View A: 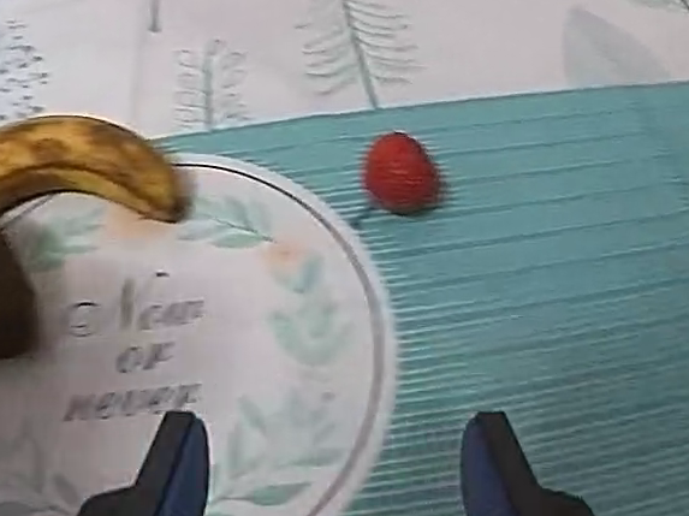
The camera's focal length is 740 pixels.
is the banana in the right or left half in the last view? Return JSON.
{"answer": "left"}
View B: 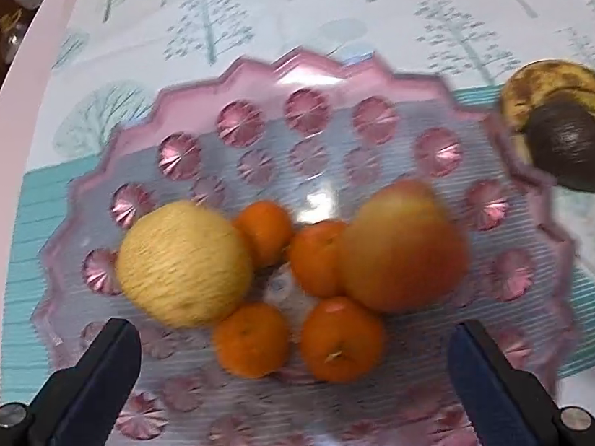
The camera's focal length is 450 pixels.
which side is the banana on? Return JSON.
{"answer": "right"}
